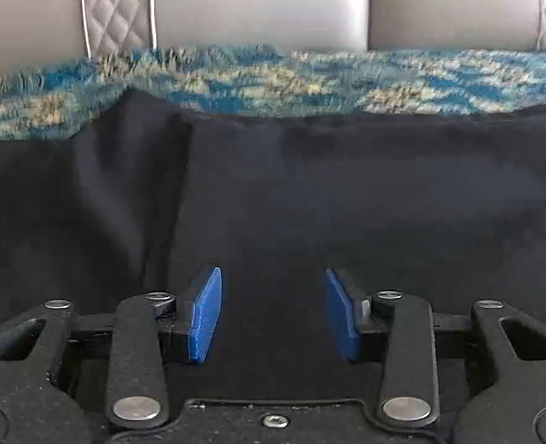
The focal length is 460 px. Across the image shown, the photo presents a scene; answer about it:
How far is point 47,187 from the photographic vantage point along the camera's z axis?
0.798 feet

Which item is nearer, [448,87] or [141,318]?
[141,318]

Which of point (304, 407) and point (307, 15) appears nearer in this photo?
point (304, 407)

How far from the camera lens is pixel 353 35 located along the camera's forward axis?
586 mm

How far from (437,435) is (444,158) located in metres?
0.246

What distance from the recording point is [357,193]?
25.6 centimetres

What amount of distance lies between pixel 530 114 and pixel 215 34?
380 mm

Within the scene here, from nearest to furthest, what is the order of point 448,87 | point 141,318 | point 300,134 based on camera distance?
point 141,318 < point 300,134 < point 448,87

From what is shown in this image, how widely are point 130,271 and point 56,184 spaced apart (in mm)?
78

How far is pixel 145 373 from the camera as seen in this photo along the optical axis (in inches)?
2.87

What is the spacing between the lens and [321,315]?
0.672ft

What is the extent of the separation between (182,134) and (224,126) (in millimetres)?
29

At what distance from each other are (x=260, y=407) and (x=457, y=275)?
18.2 cm

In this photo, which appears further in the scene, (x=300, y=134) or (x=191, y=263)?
(x=300, y=134)

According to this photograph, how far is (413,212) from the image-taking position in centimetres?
24.9

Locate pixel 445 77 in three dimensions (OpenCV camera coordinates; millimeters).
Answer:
(174, -141, 420)

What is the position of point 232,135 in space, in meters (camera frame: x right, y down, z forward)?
(-0.026, -0.054, 0.286)

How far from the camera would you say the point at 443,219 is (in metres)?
0.246

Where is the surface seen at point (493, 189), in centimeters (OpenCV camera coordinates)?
(13.8, -1.7, 26.4)

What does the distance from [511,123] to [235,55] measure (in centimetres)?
33.2

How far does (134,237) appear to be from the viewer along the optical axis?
0.745ft

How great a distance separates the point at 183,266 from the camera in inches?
8.54

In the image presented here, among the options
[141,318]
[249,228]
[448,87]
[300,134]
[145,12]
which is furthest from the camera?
[145,12]
